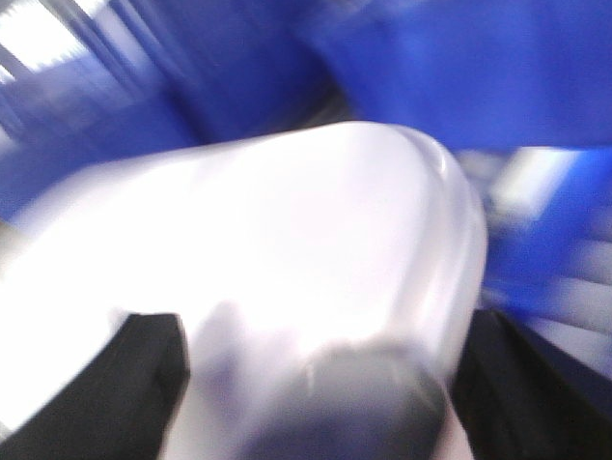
Looking at the point at 572,444 and the point at 357,191, the one further back is the point at 357,191.
Out of the point at 229,60 and the point at 405,348, closest to the camera is the point at 405,348.
Between the point at 229,60 and the point at 331,196, the distance is 25.8 in.
The z-distance from the camera to the point at 180,189 is 9.8 in.
The point at 331,196 is at a depth of 7.0 in.
The distance of the point at 572,444 from the point at 203,227 is about 6.3 in.
